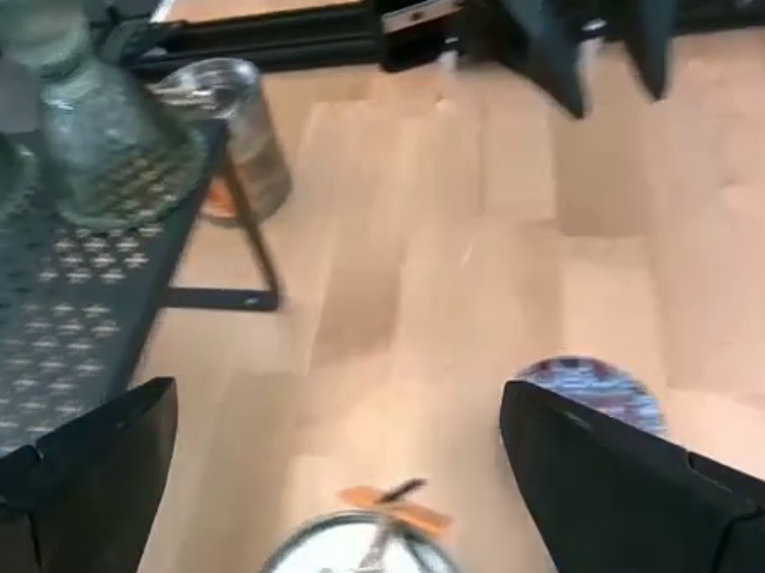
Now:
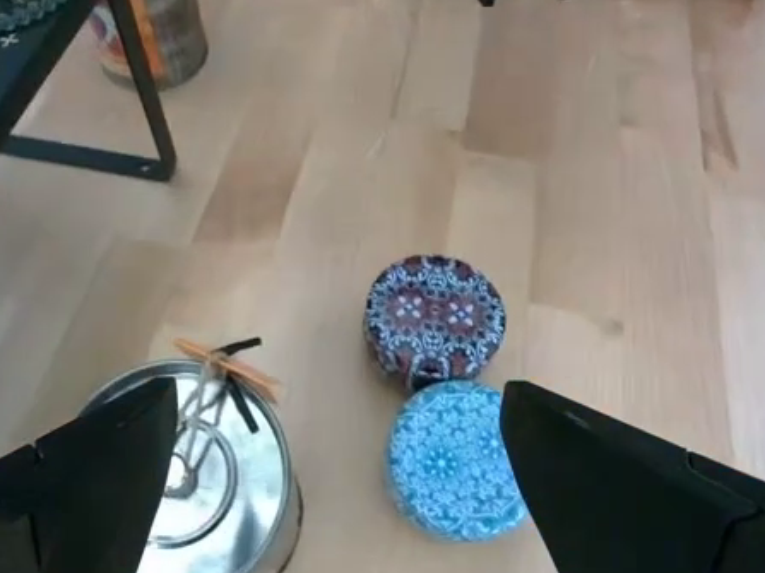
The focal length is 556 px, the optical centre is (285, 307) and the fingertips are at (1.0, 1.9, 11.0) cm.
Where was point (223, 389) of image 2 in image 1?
[395, 538]
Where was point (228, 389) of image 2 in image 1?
[402, 539]
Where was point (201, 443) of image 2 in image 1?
out of view
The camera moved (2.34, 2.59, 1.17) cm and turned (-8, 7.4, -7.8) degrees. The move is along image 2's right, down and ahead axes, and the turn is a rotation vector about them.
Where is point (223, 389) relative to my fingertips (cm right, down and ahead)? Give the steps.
In image 1: (395, 538)
Lens distortion: small
With the camera's turn undone = (395, 538) rotated by (8, -7.4, 7.8) degrees = (293, 456)
Disparity in x = 293 − 223 = 70 px
Pixels from centre = 293 − 285 = 8 px
Depth = (focal length × move right − pixels from centre × move ahead) ÷ disparity = (556 × 2.34 − 8 × 1.17) ÷ 70 = (1301.04 − 9.36) ÷ 70 = 1291.68 ÷ 70 = 18.5 cm
Right of the camera = (x − centre x) × depth ÷ focal length = (223 − 285) × 18.5 ÷ 556 = -2.1 cm
Down from the camera = (y − centre y) × depth ÷ focal length = (389 − 307) × 18.5 ÷ 556 = 2.7 cm
From the fingertips = (right, down, depth) − fingertips = (-2.1, 2.7, 18.5) − (1.0, 1.9, 11.0) = (-3.1, 0.8, 7.5) cm
Between the fingers? no
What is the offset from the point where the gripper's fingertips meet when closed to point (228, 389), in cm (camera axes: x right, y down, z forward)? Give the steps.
In image 1: (402, 539)
Lens distortion: small
With the camera's turn undone = (402, 539) rotated by (8, -7.4, 7.8) degrees = (300, 458)
Disparity in x = 300 − 228 = 72 px
Pixels from centre = 300 − 285 = 15 px
Depth = (focal length × move right − pixels from centre × move ahead) ÷ disparity = (556 × 2.34 − 15 × 1.17) ÷ 72 = (1301.04 − 17.55) ÷ 72 = 1283.49 ÷ 72 = 17.8 cm
Right of the camera = (x − centre x) × depth ÷ focal length = (228 − 285) × 17.8 ÷ 556 = -1.8 cm
Down from the camera = (y − centre y) × depth ÷ focal length = (389 − 307) × 17.8 ÷ 556 = 2.6 cm
From the fingertips = (right, down, depth) − fingertips = (-1.8, 2.6, 17.8) − (1.0, 1.9, 11.0) = (-2.8, 0.7, 6.8) cm
Between the fingers? no
